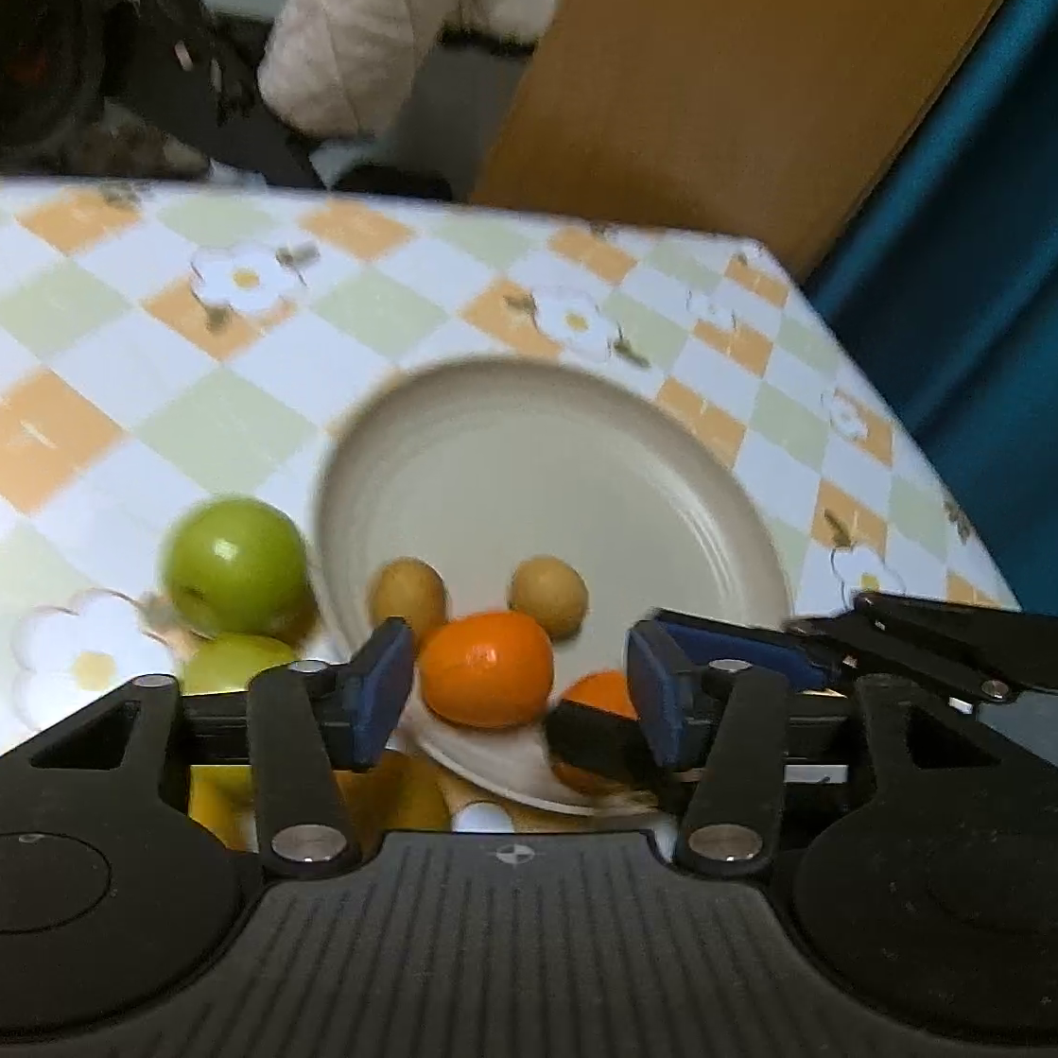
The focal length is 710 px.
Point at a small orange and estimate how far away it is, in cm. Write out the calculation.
Location: (488, 667)
Opposite edges: (485, 613), (485, 728)
Size in pixels = 728 - 613 = 115 px
True size: about 3.6 cm
Distance from the camera = focal length * true size / size in pixels = 710 * 3.6 / 115 = 22.2 cm
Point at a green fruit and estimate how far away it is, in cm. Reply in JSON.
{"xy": [236, 561], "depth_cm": 19.1}
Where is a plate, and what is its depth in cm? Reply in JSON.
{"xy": [473, 466], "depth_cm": 29.0}
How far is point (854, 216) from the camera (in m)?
0.57
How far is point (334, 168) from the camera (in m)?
1.14
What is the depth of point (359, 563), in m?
0.24
